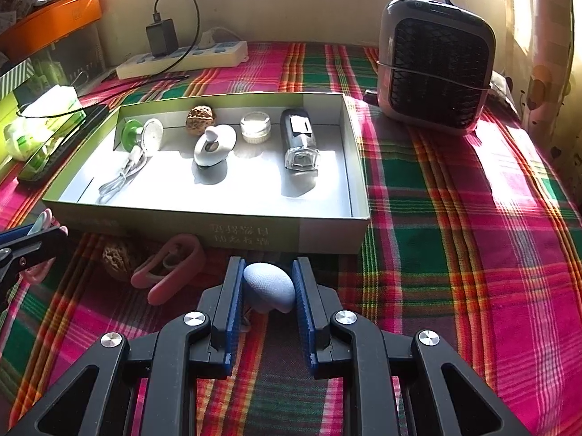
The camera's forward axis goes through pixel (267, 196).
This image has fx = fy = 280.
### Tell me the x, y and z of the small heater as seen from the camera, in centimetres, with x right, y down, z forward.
(15.3, -12.0, 19.1)

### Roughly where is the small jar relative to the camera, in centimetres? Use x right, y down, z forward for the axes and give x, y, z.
(-0.8, -6.4, 23.8)

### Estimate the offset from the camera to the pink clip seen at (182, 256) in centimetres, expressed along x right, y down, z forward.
(-5.0, 3.6, 15.6)

